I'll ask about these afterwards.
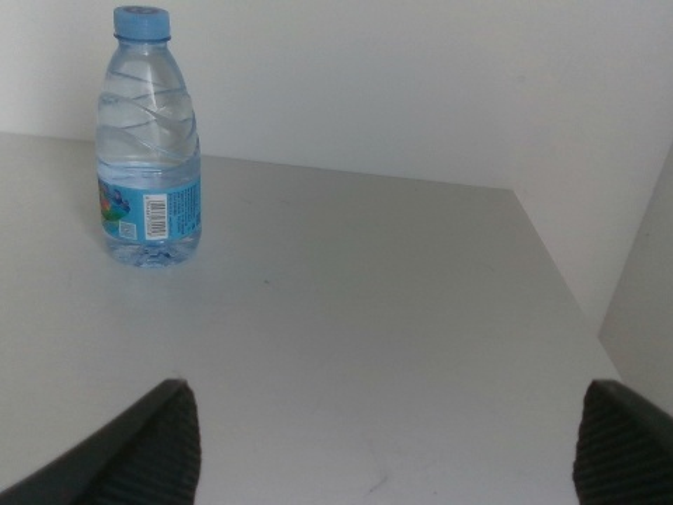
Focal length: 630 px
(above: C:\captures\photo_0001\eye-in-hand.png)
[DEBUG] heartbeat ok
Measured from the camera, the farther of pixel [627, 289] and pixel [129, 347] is pixel [627, 289].
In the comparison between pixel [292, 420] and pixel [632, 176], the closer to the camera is pixel [292, 420].
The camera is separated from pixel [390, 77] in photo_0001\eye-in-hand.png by 0.61 m.
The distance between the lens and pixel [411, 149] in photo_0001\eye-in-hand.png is 0.64 m.
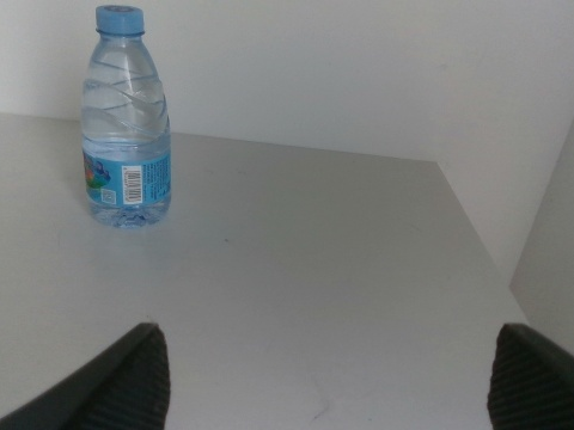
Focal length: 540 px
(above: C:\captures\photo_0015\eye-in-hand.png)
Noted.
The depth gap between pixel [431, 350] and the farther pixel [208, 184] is 0.19 m.
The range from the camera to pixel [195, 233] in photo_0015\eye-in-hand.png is 0.45 m.
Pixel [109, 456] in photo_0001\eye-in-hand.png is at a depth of 0.09 m.
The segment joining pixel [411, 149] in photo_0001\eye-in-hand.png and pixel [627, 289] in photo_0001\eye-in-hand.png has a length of 0.29 m.
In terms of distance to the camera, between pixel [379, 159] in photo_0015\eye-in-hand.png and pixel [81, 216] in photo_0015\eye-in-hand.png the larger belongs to pixel [379, 159] in photo_0015\eye-in-hand.png.
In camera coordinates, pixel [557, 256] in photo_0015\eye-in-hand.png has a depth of 0.65 m.
